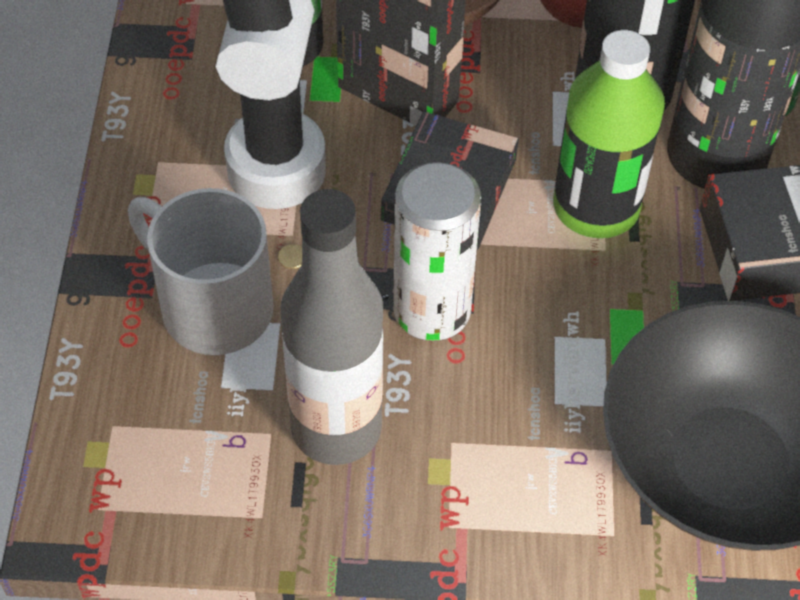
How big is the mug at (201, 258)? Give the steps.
Real size: about 11.2 cm
Edge pixels: (192, 190), (215, 354)
Apparent size = sqrt((215 - 192)^2 + (354 - 190)^2) = 166 px
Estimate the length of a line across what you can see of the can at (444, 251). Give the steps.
Real size: about 5.2 cm
Edge pixels: (394, 250), (475, 252)
Apparent size = sqrt((475 - 394)^2 + (252 - 250)^2) = 81 px
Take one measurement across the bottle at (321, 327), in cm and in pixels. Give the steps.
Real size: about 5.8 cm
Edge pixels: (282, 327), (382, 327)
Apparent size = 382 - 282 = 100 px
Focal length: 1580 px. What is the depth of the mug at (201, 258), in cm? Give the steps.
Distance from the camera = focal length * real size / apparent size = 1580 * 11.2 / 166 = 106.6 cm
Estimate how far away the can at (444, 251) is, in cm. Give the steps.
Distance from the camera = focal length * real size / apparent size = 1580 * 5.2 / 81 = 101.4 cm
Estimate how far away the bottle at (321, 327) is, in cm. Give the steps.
Distance from the camera = focal length * real size / apparent size = 1580 * 5.8 / 100 = 91.6 cm
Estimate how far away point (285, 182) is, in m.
1.11
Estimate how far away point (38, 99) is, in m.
2.39
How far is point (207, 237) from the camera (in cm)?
107.6
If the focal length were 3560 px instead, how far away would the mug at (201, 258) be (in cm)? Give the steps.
Distance from the camera = focal length * real size / apparent size = 3560 * 11.2 / 166 = 240.2 cm
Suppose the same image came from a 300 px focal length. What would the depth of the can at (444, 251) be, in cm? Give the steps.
Distance from the camera = focal length * real size / apparent size = 300 * 5.2 / 81 = 19.3 cm
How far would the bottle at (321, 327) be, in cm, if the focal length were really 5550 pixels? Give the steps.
Distance from the camera = focal length * real size / apparent size = 5550 * 5.8 / 100 = 321.9 cm
